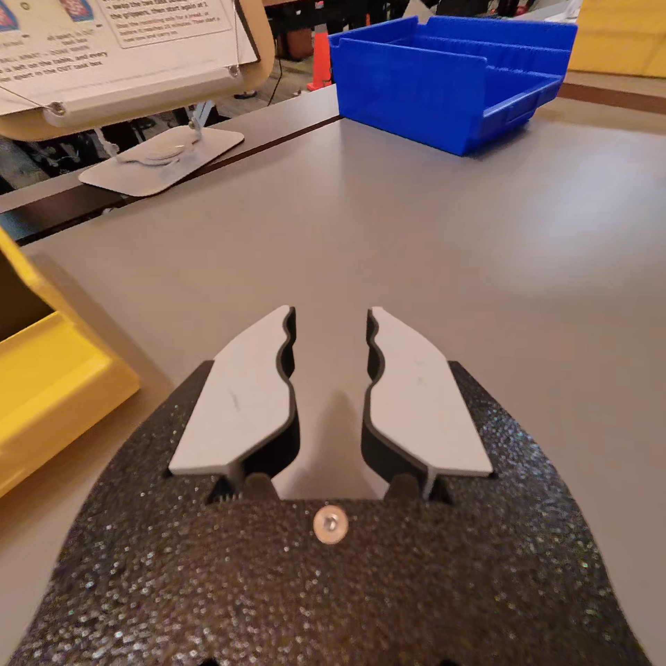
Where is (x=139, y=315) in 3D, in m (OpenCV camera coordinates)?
(-0.174, -0.016, 0.251)

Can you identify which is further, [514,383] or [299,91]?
[299,91]

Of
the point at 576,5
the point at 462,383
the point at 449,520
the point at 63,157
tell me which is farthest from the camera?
the point at 63,157

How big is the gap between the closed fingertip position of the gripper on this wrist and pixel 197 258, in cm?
21.8

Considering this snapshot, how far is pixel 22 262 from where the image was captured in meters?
0.140

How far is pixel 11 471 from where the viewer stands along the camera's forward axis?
0.147 m

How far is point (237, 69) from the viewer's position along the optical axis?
338mm

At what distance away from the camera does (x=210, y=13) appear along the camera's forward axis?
0.319 m

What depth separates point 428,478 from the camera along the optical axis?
0.062 metres

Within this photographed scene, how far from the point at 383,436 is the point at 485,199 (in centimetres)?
35.7

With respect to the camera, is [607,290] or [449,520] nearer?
[449,520]

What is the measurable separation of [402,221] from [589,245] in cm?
17.9

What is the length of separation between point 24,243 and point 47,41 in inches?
8.25

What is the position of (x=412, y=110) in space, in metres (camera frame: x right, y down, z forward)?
(0.115, -0.322, 0.404)

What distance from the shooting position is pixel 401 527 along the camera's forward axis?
4.9 cm

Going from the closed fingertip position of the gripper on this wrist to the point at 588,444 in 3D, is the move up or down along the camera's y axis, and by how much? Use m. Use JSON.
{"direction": "down", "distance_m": 0.077}

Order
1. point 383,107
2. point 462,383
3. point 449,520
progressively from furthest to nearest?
point 383,107
point 462,383
point 449,520

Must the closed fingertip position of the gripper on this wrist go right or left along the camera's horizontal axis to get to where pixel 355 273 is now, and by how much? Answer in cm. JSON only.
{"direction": "right", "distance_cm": 2.2}

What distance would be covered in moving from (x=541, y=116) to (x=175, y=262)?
23.72 inches

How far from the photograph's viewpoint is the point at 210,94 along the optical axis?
1.132ft

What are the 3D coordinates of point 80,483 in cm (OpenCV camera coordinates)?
(-15.3, 9.1, 17.0)

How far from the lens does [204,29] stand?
0.319 m

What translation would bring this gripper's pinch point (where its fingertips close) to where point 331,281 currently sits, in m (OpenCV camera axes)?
(-0.001, -0.038, 0.119)

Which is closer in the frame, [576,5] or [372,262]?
[372,262]

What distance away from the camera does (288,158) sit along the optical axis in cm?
42.7

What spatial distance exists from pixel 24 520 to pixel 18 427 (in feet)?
0.215

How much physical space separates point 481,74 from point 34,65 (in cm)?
45.5
